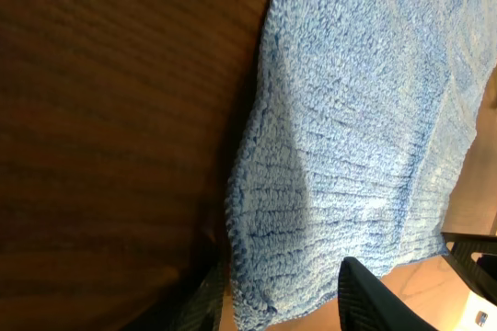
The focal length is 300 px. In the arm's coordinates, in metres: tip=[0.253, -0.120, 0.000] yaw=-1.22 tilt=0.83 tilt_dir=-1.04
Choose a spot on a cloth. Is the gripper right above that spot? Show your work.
Cloth: pixel (376, 67)
Spot straight below the gripper: (262, 263)
Offset right in the image ≈ 0.081 m
Offset up in the image ≈ 0.062 m
Image right, in the arm's axes = (cos(yaw), sin(yaw)) = (cos(-1.22), sin(-1.22)) = (0.344, -0.939)
Image up, in the arm's axes = (-sin(yaw), cos(yaw)) = (0.939, 0.344)
Move = offset right · image right + offset up · image up = 0.081 · (0.344, -0.939) + 0.062 · (0.939, 0.344) = (0.086, -0.055) m
Goal = tip + move = (0.253, -0.120) + (0.086, -0.055) = (0.339, -0.175) m
Distance to move = √(0.086² + (-0.055)²) = 0.102 m
Lined up (within 0.02 m)? 0.102 ≥ 0.02, so no
